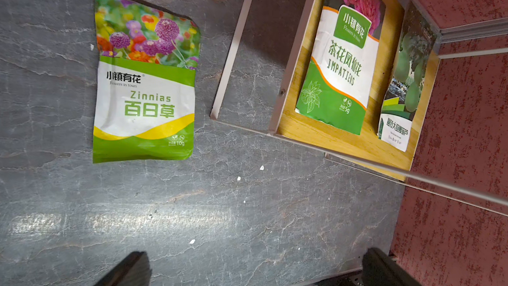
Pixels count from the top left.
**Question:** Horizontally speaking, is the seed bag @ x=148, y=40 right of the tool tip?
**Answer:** no

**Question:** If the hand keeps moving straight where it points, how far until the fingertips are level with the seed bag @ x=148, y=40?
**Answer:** 9.0 inches

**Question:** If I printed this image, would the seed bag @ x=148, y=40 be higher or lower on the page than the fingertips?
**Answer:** higher

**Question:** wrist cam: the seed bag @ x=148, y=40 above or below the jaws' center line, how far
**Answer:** 2.4 inches up

